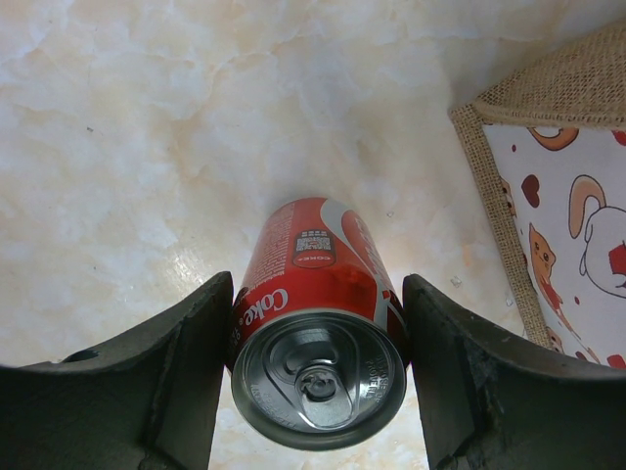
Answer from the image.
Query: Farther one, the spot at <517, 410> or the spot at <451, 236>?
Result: The spot at <451, 236>
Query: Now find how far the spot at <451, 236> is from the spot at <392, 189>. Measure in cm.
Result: About 4.7 cm
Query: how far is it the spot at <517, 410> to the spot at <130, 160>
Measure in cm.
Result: About 21.0 cm
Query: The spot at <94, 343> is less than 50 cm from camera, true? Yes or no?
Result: Yes
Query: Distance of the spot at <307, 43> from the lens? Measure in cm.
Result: About 19.7 cm
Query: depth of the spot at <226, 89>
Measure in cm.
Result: About 20.1 cm
